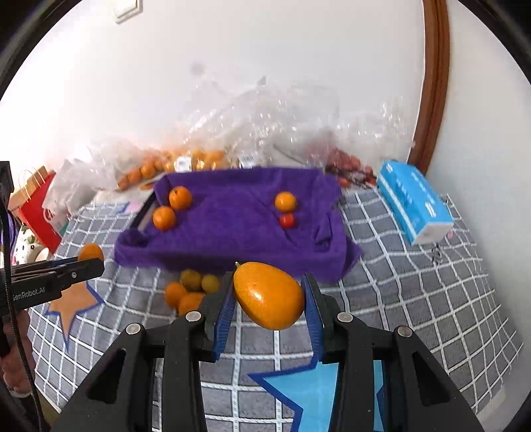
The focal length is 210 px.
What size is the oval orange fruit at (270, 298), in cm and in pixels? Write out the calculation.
True size ≈ 4.0 cm
Opposite edges: (233, 279), (302, 314)
Apparent size = √((302 - 233)² + (314 - 279)²) = 77 px
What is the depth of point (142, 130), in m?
0.457
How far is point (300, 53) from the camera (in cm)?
34.0
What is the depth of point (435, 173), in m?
0.434
